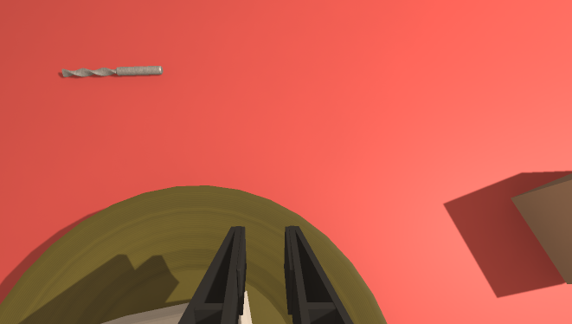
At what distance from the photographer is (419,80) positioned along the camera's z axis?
18.4 cm

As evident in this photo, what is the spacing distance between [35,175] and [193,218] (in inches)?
3.75

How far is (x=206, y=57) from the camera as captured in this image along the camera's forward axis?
0.183 m

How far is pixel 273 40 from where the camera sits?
0.623 ft

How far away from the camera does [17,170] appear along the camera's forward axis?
15.4cm

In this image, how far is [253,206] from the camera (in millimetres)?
136

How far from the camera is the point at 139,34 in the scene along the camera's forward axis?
18.7 cm

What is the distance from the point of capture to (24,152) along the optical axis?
0.516 ft

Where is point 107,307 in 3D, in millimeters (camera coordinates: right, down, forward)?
(-80, 65, 129)

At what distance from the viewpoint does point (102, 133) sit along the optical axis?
163 millimetres

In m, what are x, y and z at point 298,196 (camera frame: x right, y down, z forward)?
(0.006, 0.018, 0.157)

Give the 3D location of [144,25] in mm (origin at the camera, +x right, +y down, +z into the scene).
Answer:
(-92, -88, 190)

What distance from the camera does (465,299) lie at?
0.474 feet
